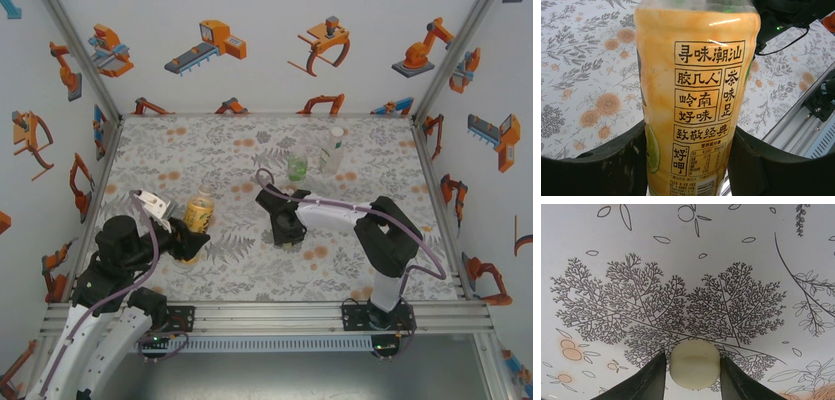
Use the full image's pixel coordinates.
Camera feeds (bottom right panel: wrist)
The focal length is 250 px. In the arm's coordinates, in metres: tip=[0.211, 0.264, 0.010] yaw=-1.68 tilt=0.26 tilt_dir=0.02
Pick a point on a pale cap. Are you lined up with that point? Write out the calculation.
Pale cap: pixel (694, 363)
Going straight down, the gripper lands at: (692, 360)
Gap right in the picture ≈ 0.001 m
Gap up in the picture ≈ 0.006 m
Picture right, in the arm's axes = (cos(yaw), sin(yaw)) = (cos(-1.68), sin(-1.68)) = (-0.109, -0.994)
Picture up, in the arm's axes = (-sin(yaw), cos(yaw)) = (0.994, -0.109)
Move = gap right × picture right + gap up × picture up = 0.001 × (-0.109, -0.994) + 0.006 × (0.994, -0.109) = (0.006, -0.002) m
New position = tip + move = (0.211, 0.264) + (0.006, -0.002) = (0.217, 0.262) m
Distance to move = √(0.006² + (-0.002)²) = 0.006 m
Lined up (within 0.02 m)? 0.006 < 0.02, so yes
